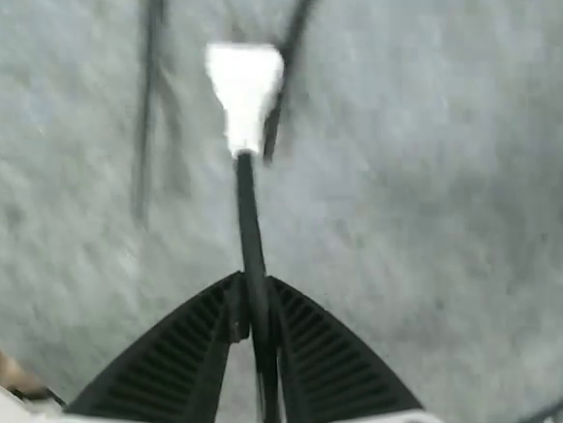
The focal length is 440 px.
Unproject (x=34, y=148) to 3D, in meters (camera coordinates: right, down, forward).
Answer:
(-0.102, -0.026, 0.181)

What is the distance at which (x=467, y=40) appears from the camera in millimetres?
168

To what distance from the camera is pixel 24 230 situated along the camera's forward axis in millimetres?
196

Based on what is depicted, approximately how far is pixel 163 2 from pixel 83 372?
18.9 cm

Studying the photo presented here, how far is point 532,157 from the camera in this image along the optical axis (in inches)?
7.50

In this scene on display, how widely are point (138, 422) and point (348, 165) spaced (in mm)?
136

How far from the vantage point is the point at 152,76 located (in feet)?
0.56

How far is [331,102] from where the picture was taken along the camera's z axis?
0.580 feet

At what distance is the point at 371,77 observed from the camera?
0.568ft

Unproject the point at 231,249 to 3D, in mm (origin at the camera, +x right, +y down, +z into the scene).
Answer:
(-23, 18, 204)

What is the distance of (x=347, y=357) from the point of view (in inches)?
3.78

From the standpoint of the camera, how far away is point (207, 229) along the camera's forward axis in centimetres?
19.9

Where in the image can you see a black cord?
(247, 217)

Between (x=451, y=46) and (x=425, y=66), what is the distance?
1.1 cm

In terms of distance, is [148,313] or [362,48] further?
[148,313]

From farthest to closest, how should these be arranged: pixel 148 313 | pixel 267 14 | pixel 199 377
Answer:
pixel 148 313 > pixel 267 14 > pixel 199 377

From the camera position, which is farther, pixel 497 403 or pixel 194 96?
pixel 497 403

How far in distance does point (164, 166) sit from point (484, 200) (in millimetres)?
142
